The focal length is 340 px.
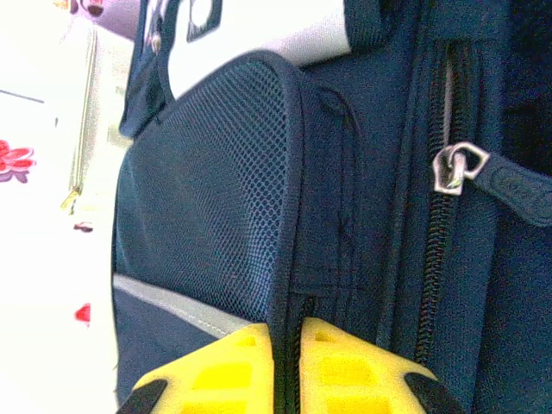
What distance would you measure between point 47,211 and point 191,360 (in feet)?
2.292

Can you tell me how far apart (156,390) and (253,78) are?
0.089 m

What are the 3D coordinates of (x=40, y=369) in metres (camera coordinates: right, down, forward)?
(-0.406, 0.277, 0.568)

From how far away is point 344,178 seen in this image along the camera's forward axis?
0.103 m

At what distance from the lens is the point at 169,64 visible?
0.186 m

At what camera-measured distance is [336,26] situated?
4.22 inches

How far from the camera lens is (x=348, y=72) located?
112mm

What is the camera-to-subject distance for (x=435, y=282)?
0.102m

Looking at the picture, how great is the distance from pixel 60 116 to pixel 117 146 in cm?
10.6

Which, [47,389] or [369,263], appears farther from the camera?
[47,389]

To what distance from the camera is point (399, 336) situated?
4.06 inches

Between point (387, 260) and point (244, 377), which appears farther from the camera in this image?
point (387, 260)

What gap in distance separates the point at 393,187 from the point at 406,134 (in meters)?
0.017

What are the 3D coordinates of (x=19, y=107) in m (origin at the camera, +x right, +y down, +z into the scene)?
(-0.492, -0.190, 0.631)

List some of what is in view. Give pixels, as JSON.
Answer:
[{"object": "mesh pocket", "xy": [216, 198]}]

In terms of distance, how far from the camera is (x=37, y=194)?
2.048 feet

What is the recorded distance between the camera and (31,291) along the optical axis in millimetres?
585

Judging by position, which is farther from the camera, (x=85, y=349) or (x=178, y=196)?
(x=85, y=349)
